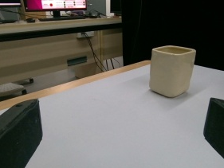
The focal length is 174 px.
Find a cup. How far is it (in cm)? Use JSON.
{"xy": [173, 71], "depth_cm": 37.8}
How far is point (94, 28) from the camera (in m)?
1.281
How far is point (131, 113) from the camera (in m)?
0.361
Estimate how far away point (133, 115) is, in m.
0.353
